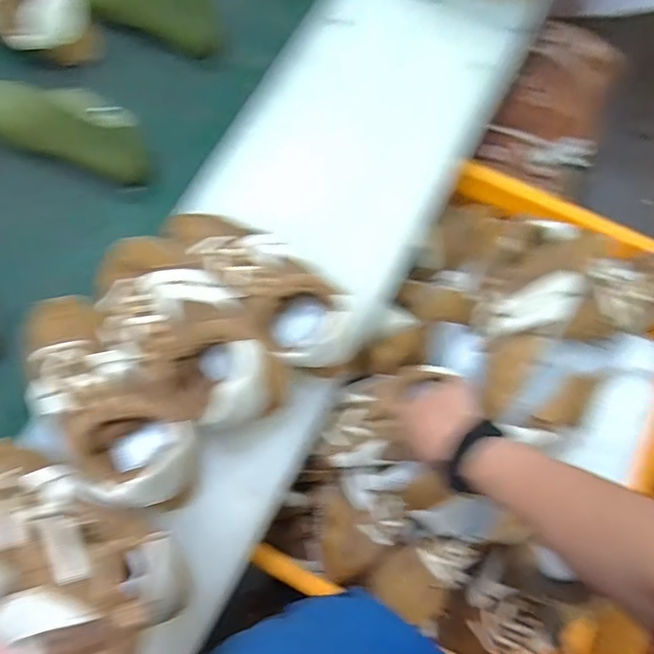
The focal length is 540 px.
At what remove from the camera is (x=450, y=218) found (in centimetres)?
85.6

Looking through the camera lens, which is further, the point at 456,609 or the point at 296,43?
the point at 296,43

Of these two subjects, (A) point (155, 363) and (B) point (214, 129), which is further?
(B) point (214, 129)

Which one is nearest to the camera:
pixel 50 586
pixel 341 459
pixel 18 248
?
pixel 50 586

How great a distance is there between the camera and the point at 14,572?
174 mm

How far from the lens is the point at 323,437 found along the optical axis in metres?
0.58

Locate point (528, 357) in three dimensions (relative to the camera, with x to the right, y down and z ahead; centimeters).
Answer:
(20.0, 3.5, 55.9)

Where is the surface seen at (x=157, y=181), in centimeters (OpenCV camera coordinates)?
(-21.5, -17.6, 69.1)

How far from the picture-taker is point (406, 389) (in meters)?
0.56

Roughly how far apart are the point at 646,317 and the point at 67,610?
0.68m

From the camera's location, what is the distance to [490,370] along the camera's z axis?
568 mm

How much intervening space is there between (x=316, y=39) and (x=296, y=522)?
0.61 m

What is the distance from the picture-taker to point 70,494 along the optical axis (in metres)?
0.42

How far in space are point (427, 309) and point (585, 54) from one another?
56.1 cm

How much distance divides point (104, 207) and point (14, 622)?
0.60 metres

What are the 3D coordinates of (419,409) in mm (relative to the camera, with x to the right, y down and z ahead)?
(86, 81, 507)

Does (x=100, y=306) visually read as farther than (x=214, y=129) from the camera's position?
No

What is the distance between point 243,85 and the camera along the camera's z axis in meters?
0.73

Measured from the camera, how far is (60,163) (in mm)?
680

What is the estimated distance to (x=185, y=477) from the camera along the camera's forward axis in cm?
45.7

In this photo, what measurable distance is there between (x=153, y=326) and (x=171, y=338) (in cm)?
2.3

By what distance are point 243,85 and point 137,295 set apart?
14.59 inches

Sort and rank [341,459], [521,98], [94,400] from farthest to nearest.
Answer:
[521,98] > [341,459] > [94,400]
